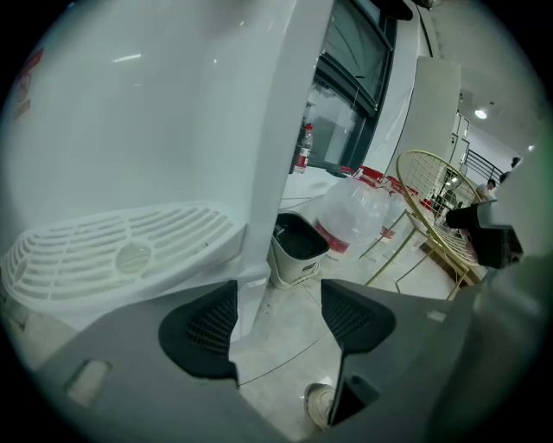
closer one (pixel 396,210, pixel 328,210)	Pixel 328,210.
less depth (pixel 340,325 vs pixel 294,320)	Pixel 340,325.
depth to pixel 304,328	15.3 inches.
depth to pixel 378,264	29.7 inches.
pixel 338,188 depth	19.2 inches.
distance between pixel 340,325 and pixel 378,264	39.0 inches.
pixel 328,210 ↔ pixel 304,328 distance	18.1 inches.
